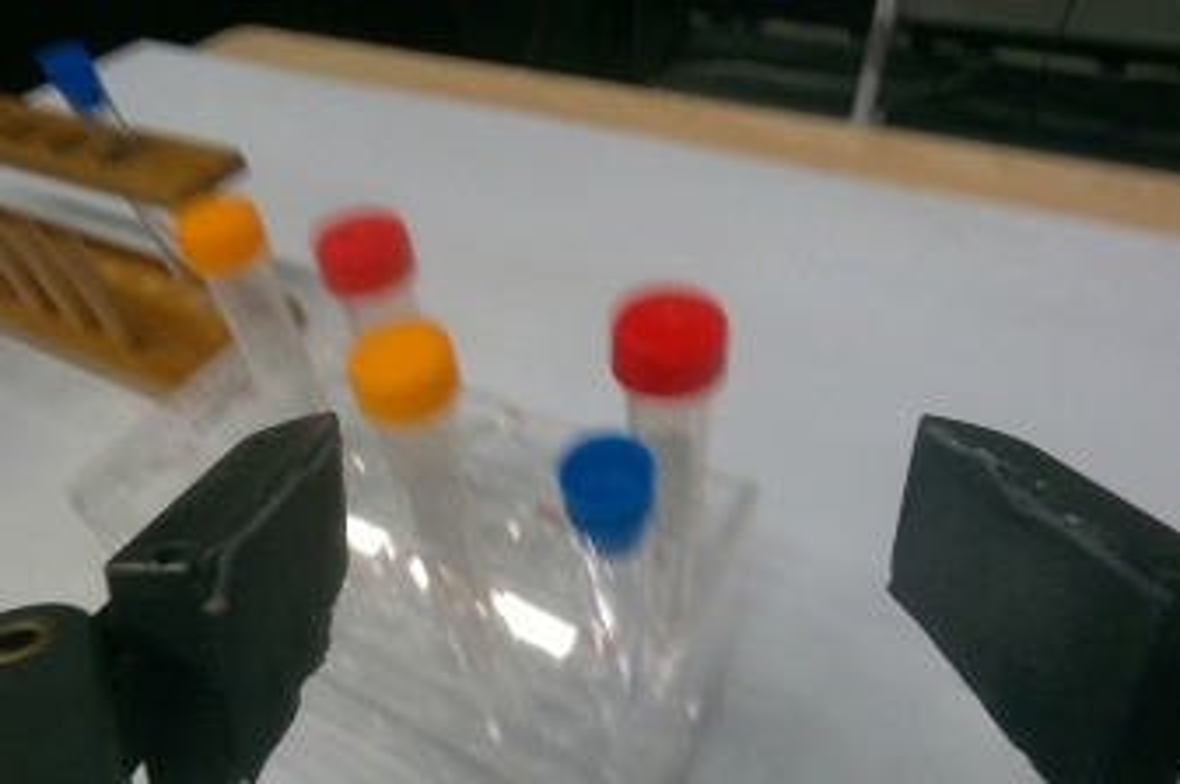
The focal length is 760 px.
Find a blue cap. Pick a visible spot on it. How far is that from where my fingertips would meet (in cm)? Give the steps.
Where the fingertips would meet: at (605, 463), depth ≈ 11.2 cm
Blue cap: at (604, 470), depth ≈ 12.6 cm
Forward = object depth - fingertip depth = 12.6 - 11.2 = 1.4 cm
Right of the fingertips ≈ 0.1 cm
Down from the fingertips ≈ 0.2 cm
Distance = sqrt(forward^2 + right^2 + down^2) = sqrt(1.4^2 + 0.1^2 + 0.2^2) = 1.4 cm
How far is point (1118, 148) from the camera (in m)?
1.515
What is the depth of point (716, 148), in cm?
46.8
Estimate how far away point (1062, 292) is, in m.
0.321
